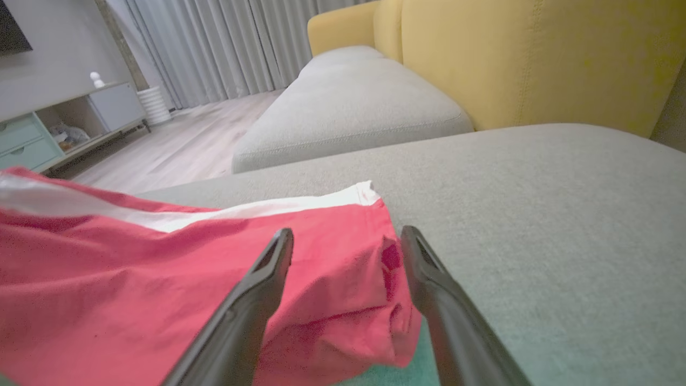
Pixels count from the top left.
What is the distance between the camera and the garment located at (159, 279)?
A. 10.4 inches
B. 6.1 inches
B.
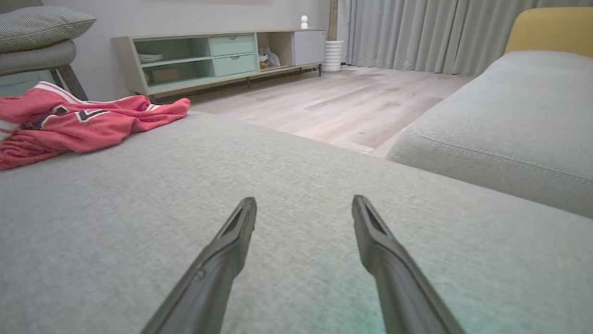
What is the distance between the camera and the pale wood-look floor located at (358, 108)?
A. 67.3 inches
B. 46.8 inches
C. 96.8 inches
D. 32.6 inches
A.
